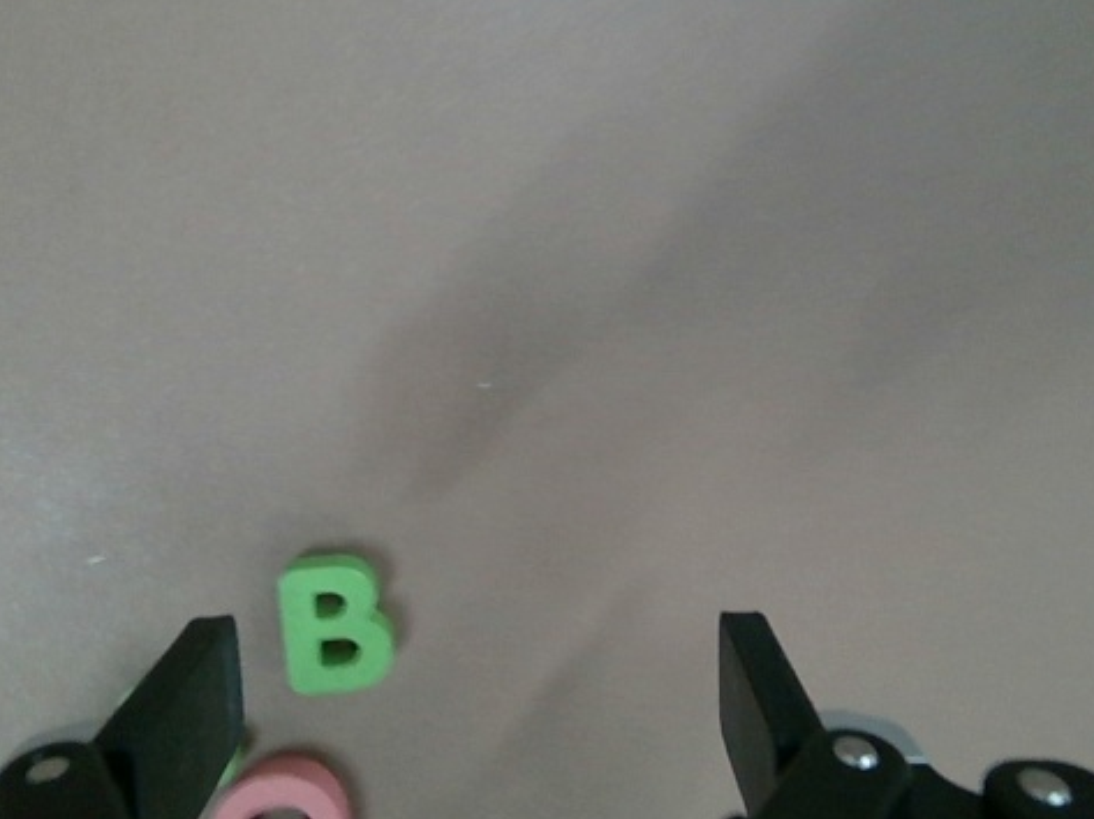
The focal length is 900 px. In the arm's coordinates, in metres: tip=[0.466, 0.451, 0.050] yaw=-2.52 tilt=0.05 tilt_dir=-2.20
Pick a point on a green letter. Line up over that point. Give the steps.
Green letter: at (338, 637)
Going straight down, the gripper lands at: (479, 533)
Gap right in the picture ≈ -0.034 m
Gap up in the picture ≈ -0.024 m
Picture right, in the arm's axes = (cos(yaw), sin(yaw)) = (cos(-2.52), sin(-2.52)) = (-0.813, -0.582)
Picture up, in the arm's axes = (-sin(yaw), cos(yaw)) = (0.582, -0.813)
Move = gap right · picture right + gap up · picture up = -0.034 · (-0.813, -0.582) + (-0.024) · (0.582, -0.813) = (0.014, 0.039) m
New position = tip + move = (0.466, 0.451) + (0.014, 0.039) = (0.480, 0.490) m
Distance to move = √(0.014² + 0.039²) = 0.041 m
Lined up to begin with (within 0.02 m)? 0.041 ≥ 0.02, so no
